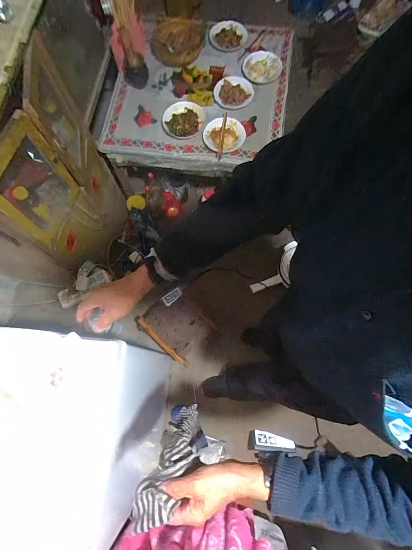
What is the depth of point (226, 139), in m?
1.133
